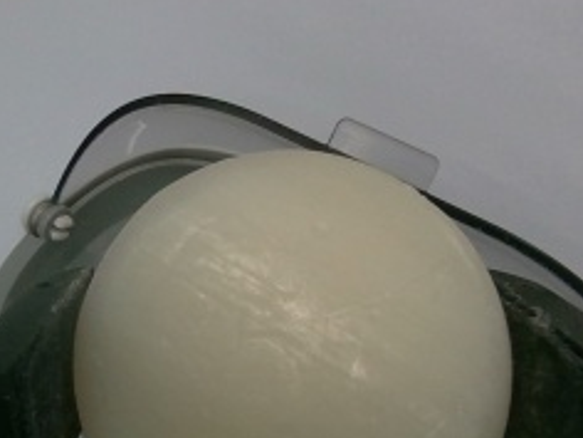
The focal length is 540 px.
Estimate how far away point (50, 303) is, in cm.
8.2
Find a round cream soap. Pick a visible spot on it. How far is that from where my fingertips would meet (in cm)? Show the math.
Where the fingertips would meet: at (278, 305), depth ~ 11.2 cm
Round cream soap: at (292, 350), depth ~ 7.2 cm
Ahead = object depth - fingertip depth = 7.2 - 11.2 = -4.0 cm
Right of the fingertips ~ -0.1 cm
Down from the fingertips ~ 0.4 cm
Distance = sqrt(ahead**2 + right**2 + down**2) = sqrt((-4.0)**2 + (-0.1)**2 + 0.4**2) = 4.0 cm
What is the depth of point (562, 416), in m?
0.072
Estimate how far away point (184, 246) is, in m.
0.078
